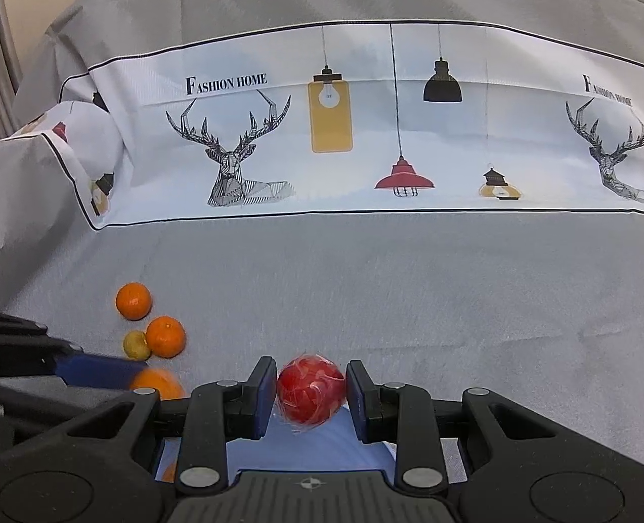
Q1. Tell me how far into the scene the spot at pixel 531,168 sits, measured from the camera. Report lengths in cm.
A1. 50.5 centimeters.

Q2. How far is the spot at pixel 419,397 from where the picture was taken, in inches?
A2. 3.6 inches.

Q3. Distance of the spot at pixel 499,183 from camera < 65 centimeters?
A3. Yes.

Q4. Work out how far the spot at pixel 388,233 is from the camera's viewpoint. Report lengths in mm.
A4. 438 millimeters.

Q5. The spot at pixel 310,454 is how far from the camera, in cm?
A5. 24.3 centimeters.

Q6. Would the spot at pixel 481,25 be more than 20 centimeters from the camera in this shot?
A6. Yes.

